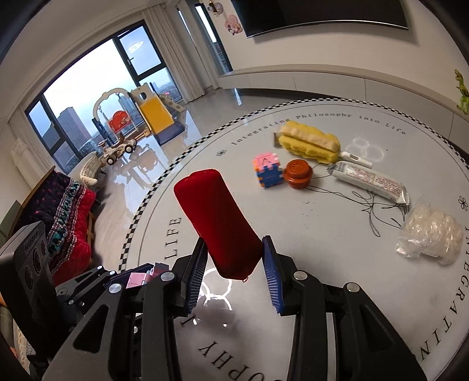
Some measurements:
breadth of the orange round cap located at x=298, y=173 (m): 0.04
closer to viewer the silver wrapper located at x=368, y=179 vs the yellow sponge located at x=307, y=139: silver wrapper
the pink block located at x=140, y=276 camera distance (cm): 12
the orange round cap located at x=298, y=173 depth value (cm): 23
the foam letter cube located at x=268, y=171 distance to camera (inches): 10
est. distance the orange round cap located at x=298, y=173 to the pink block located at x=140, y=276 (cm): 22
